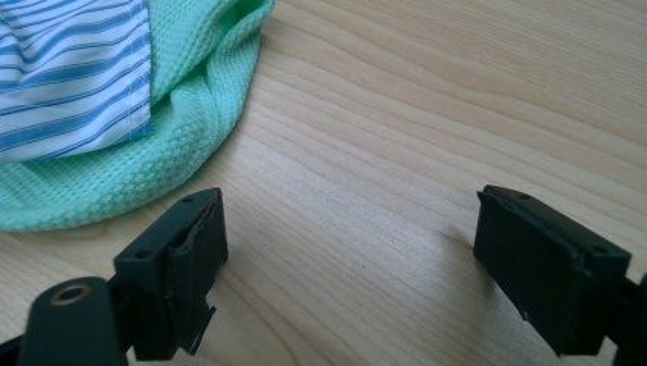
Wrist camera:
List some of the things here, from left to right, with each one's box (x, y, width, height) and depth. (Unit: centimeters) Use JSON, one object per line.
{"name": "blue striped cloth", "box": [0, 0, 151, 163], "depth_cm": 11.5}
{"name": "green waffle towel", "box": [0, 0, 273, 230], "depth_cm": 12.7}

